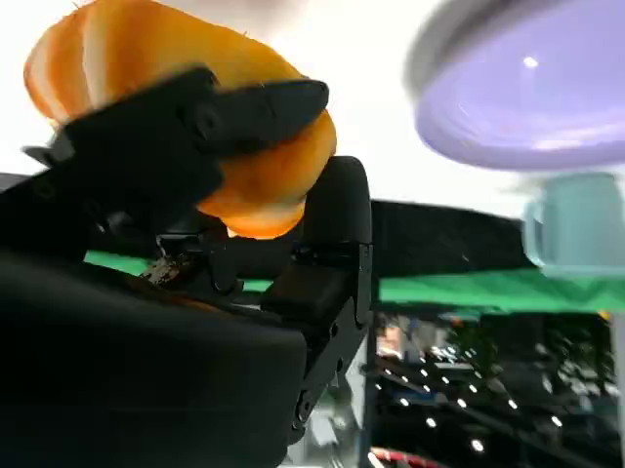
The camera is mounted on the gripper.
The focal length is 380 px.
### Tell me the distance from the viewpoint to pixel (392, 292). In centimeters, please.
88.5 cm, roughly.

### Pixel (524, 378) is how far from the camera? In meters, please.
2.328 m.

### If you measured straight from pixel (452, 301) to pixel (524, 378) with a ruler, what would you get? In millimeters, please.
Estimated: 1794 mm.

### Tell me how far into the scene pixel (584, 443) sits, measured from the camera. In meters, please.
The depth is 3.666 m.

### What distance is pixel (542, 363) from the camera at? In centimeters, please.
Somewhere near 220.9 cm.

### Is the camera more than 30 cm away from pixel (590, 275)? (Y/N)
Y

